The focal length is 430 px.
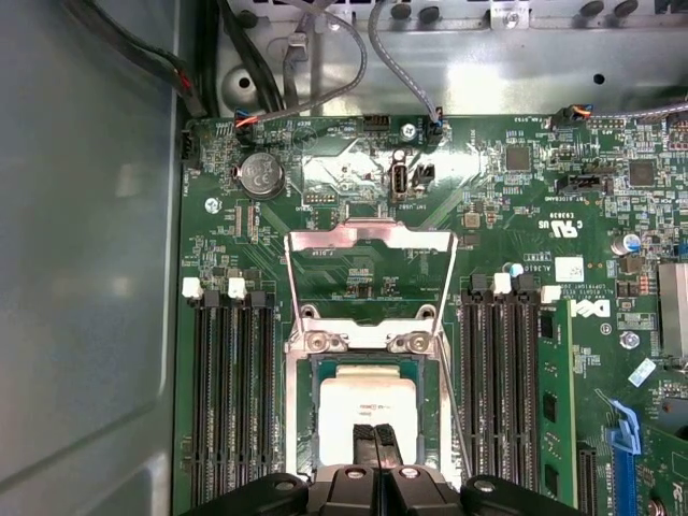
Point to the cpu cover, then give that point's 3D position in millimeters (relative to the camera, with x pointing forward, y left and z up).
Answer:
(371, 235), at (148, -10, 10)

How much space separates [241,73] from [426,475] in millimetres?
208

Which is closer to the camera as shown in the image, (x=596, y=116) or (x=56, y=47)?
(x=56, y=47)

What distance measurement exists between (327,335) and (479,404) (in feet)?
0.25

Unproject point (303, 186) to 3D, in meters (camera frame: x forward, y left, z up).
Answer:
(0.205, 0.019, 0.037)

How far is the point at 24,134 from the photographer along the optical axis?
0.370ft

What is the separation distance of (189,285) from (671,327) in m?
0.21

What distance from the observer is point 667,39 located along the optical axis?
0.22 meters

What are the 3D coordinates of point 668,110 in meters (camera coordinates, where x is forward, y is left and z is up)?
(0.194, -0.150, 0.071)

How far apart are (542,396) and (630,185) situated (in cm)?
10.8

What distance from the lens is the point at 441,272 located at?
0.20 meters

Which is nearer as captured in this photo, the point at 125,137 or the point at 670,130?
the point at 125,137

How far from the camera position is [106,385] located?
15.0 cm

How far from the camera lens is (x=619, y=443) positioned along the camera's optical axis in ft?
0.60

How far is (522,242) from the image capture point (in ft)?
0.65

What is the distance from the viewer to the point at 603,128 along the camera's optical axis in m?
0.20

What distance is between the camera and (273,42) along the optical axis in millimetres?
228

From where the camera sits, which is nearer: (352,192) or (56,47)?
(56,47)
